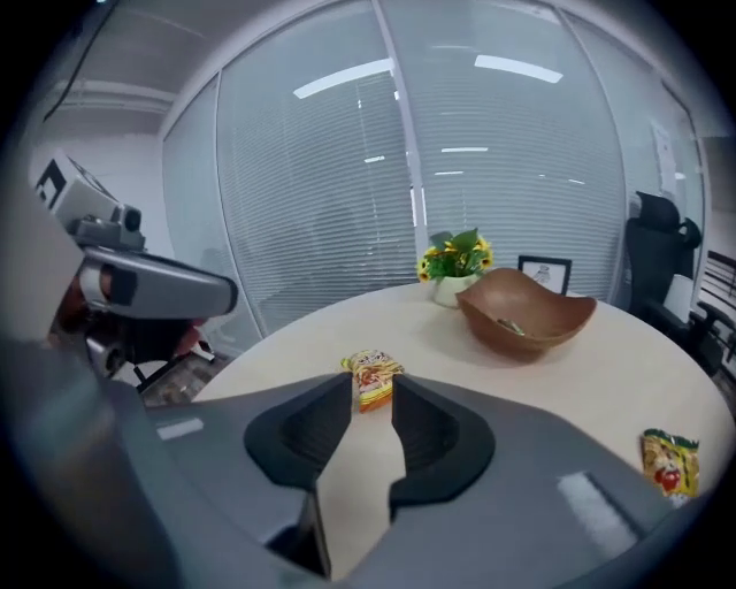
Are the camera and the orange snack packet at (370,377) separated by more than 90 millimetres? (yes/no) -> yes
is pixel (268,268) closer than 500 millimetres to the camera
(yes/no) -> no
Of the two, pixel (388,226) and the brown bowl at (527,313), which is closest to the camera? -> the brown bowl at (527,313)
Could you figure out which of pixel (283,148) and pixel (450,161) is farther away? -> pixel (283,148)
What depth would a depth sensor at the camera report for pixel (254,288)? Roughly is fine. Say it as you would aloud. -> nine hundred eighty-seven millimetres
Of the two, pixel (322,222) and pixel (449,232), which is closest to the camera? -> pixel (449,232)
